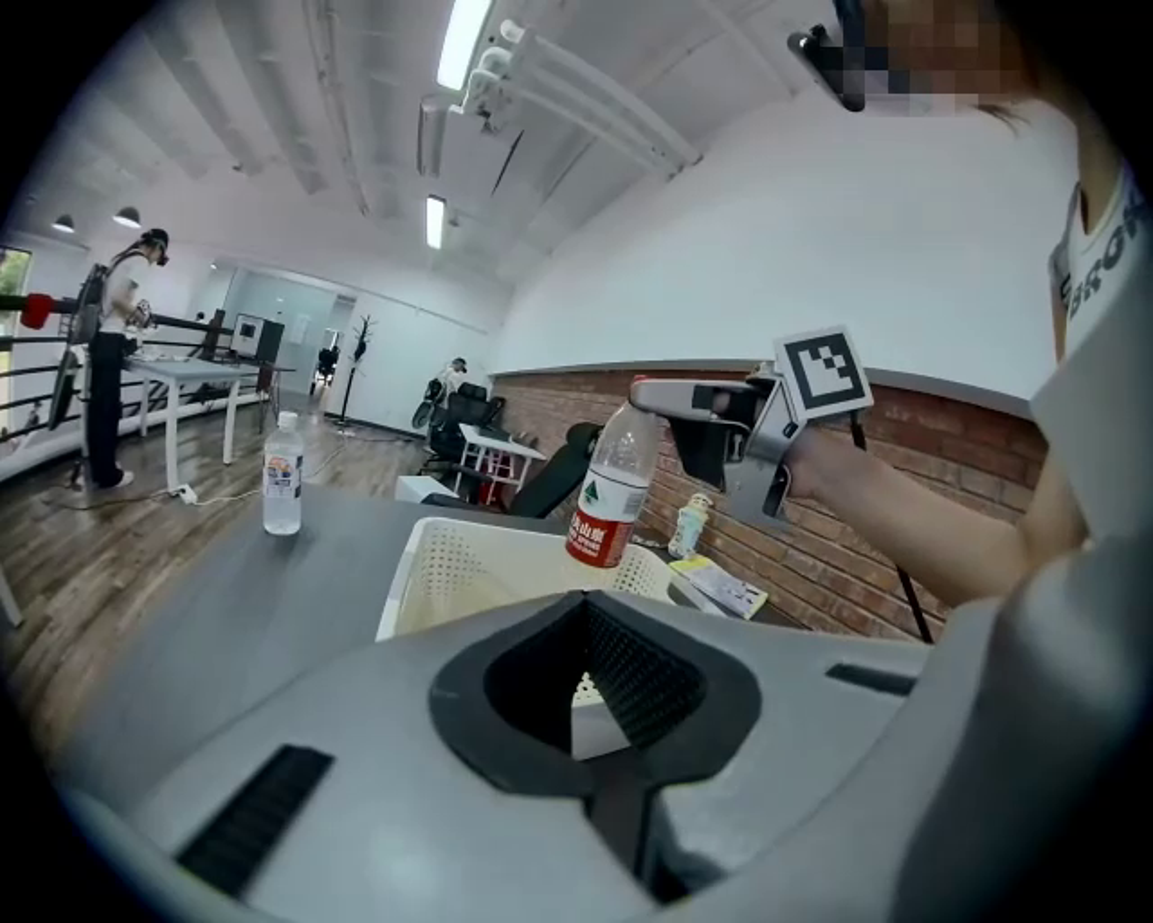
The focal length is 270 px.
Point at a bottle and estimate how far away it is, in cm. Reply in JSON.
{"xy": [613, 482], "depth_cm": 24.8}
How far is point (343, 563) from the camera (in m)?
0.336
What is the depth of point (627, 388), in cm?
144.2
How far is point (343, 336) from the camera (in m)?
3.346
